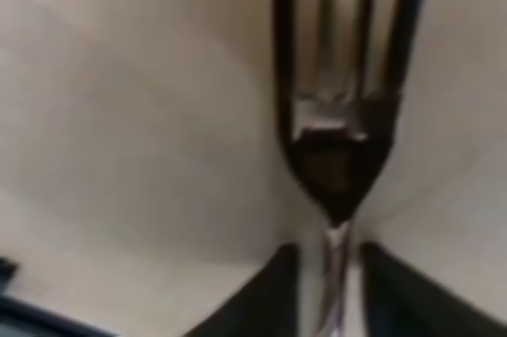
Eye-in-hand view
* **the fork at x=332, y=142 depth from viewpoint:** 7.7 cm
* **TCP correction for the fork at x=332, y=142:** left 0.3 cm / up 3.6 cm
